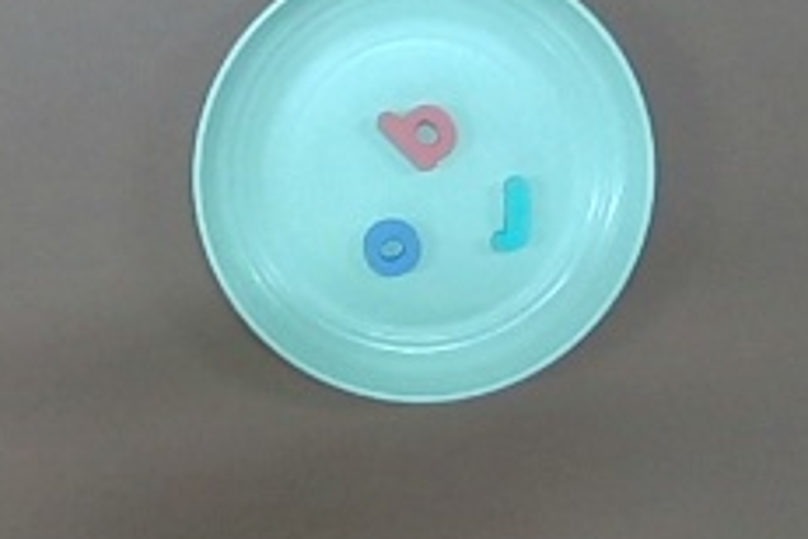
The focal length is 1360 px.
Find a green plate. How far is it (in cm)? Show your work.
Pixel: (421, 152)
Edges: (194, 175), (652, 175)
Apparent size = 652 - 194 = 458 px
Actual size: about 19.7 cm
Depth = focal length * actual size / apparent size = 1360 * 19.7 / 458 = 58.5 cm
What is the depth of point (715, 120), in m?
0.600
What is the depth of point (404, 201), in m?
0.604
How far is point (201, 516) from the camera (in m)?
0.640
